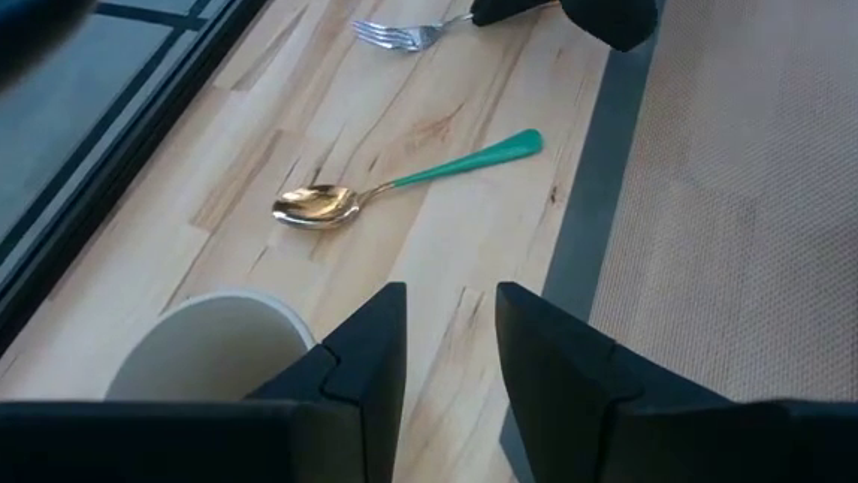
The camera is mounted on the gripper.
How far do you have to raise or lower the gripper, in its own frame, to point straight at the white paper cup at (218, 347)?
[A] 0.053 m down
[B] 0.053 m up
[A] 0.053 m down
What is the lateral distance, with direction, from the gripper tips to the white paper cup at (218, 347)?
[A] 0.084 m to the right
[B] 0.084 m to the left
[B] 0.084 m to the left
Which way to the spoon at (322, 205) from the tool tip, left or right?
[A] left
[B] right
[A] left
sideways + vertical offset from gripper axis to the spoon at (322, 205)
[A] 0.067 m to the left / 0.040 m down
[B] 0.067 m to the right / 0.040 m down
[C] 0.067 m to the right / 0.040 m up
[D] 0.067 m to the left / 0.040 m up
[A] 0.067 m to the left / 0.040 m down
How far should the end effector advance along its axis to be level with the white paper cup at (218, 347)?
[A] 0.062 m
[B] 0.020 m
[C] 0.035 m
[A] 0.062 m
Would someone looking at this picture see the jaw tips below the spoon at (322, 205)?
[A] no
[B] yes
[B] yes
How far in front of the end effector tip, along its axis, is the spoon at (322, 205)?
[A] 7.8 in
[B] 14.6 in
[A] 7.8 in
